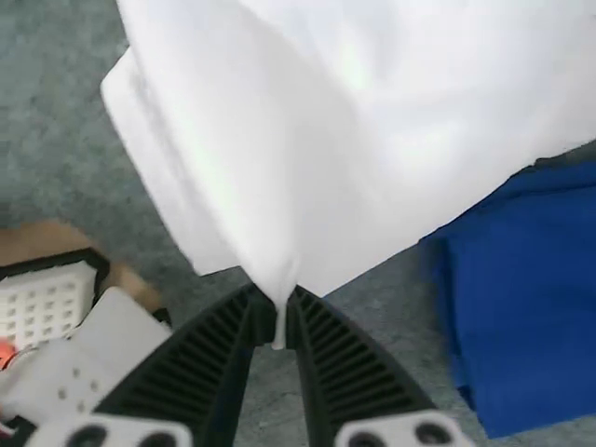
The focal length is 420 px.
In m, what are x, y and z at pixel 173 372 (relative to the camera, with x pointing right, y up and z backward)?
(-0.026, -0.032, -0.090)

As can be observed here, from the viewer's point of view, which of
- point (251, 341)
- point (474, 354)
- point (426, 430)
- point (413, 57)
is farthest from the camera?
point (474, 354)

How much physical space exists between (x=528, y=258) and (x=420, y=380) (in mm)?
109

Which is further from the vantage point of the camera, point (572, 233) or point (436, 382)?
point (436, 382)

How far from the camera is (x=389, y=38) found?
0.574 ft

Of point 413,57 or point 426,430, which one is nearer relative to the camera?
point 426,430

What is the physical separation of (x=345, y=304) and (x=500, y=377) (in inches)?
3.59

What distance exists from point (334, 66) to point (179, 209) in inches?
4.07

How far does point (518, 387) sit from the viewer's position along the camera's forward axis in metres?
0.231

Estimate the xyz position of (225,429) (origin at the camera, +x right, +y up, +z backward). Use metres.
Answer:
(-0.015, -0.044, -0.090)

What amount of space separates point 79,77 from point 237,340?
0.150m

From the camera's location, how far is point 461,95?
0.593 feet

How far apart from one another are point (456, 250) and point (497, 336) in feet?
0.194

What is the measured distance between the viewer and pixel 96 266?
22.7 centimetres

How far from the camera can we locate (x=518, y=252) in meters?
0.203

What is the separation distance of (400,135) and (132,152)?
0.411 feet

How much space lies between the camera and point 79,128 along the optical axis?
0.197 m

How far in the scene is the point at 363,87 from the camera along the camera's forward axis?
7.08 inches

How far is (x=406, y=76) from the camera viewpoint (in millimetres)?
179

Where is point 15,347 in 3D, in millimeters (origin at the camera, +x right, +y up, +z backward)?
(-150, -69, -228)

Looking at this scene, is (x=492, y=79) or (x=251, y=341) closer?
(x=251, y=341)

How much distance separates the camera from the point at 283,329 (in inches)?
4.93

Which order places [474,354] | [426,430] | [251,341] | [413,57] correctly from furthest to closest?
[474,354], [413,57], [251,341], [426,430]
